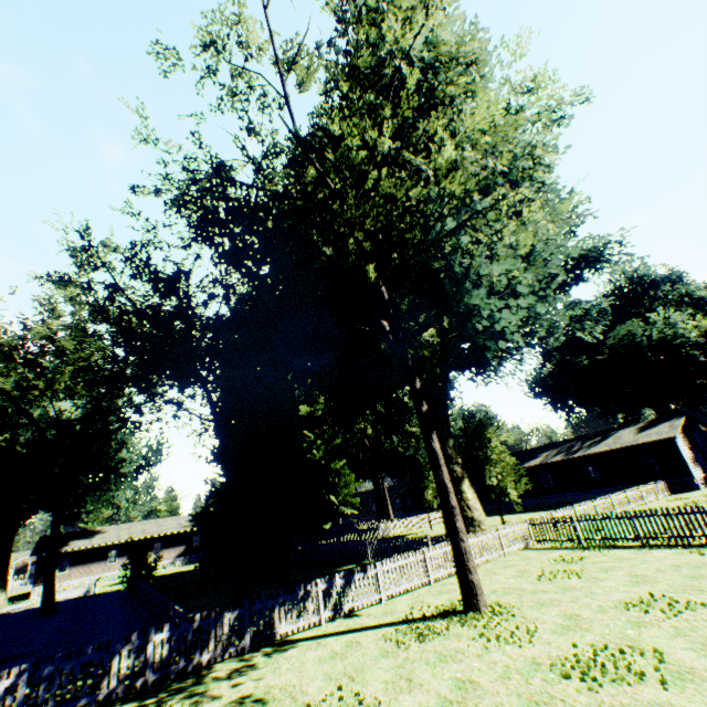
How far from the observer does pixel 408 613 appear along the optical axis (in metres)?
11.2

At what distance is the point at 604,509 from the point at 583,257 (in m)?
23.1

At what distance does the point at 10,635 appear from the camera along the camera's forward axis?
19.7 metres

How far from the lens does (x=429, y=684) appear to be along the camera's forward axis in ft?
22.3

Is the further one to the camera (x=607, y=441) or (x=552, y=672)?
(x=607, y=441)

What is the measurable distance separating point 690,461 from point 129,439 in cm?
5649

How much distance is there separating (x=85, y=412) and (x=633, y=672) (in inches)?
1909

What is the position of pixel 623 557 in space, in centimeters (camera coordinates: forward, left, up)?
(1324, -1012, -763)

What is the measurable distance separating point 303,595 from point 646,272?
198 ft

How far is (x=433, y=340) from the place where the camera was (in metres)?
14.0

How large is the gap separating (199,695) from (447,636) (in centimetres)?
600

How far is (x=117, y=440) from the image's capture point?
40250 millimetres

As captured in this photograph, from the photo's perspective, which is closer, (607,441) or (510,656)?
(510,656)

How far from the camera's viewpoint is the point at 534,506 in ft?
133

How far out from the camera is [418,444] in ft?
205

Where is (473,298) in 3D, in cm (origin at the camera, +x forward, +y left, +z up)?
(1677, -568, 259)

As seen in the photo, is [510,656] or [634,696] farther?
[510,656]

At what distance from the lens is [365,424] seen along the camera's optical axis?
199 feet

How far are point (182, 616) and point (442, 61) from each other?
19125mm

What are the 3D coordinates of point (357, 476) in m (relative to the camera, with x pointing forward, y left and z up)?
(64.25, -0.70, -22.39)

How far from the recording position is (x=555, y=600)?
33.0ft

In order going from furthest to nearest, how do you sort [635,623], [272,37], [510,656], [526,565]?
[526,565], [272,37], [635,623], [510,656]

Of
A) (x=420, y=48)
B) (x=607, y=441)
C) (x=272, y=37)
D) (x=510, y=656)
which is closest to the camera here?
(x=510, y=656)
